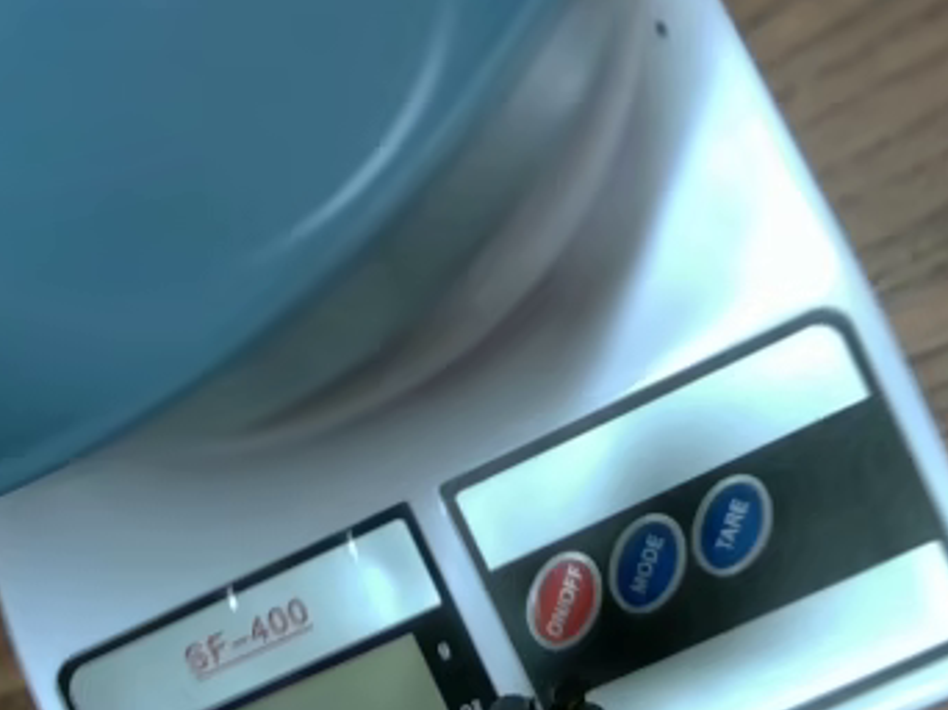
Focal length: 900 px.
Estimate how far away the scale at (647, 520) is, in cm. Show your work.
Actual size ≈ 15.1 cm
Opposite edges: (29, 677), (864, 283)
Size in pixels = √((864 − 29)² + (677 − 283)²) = 923 px
Depth = focal length × actual size / size in pixels = 900 × 15.1 / 923 = 14.7 cm
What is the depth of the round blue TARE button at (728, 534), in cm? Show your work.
Actual size ≈ 1.6 cm
Opposite edges: (709, 573), (756, 479)
Size in pixels = √((756 − 709)² + (573 − 479)²) = 105 px
Depth = focal length × actual size / size in pixels = 900 × 1.6 / 105 = 13.7 cm
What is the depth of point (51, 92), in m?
0.140
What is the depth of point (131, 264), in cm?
13.3
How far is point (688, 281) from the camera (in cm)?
13.9
